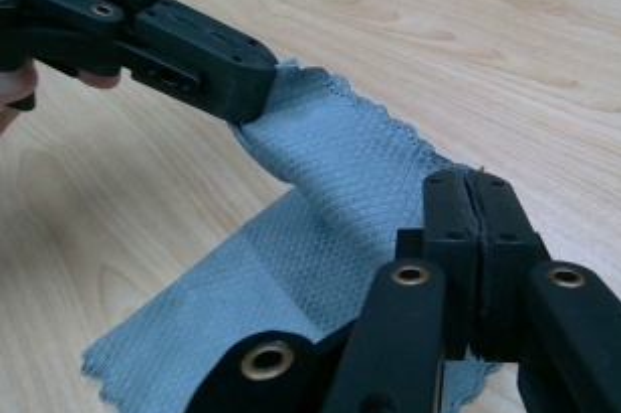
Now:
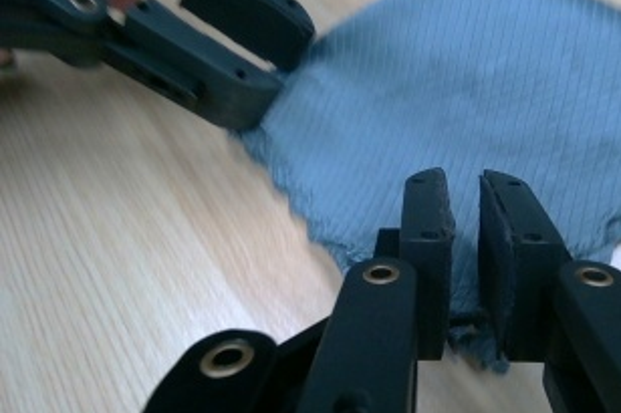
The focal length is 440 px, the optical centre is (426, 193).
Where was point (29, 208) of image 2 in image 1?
out of view
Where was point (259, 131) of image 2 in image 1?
moved
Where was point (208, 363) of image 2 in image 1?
on the gripper
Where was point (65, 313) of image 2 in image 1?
out of view
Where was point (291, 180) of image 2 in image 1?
out of view
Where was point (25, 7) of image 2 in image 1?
moved
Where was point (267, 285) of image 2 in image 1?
out of view
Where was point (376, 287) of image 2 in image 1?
on the gripper
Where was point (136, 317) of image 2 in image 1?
out of view
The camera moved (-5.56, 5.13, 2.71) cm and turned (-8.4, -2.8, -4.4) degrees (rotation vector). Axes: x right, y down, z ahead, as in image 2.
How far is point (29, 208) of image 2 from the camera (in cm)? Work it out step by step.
Same point in image 1: out of view, so can't triangulate
Depth by eye ≈ 15.1 cm
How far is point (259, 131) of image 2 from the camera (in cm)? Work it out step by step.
Same point in image 1: it moved, so can't triangulate
Depth by eye ≈ 14.7 cm
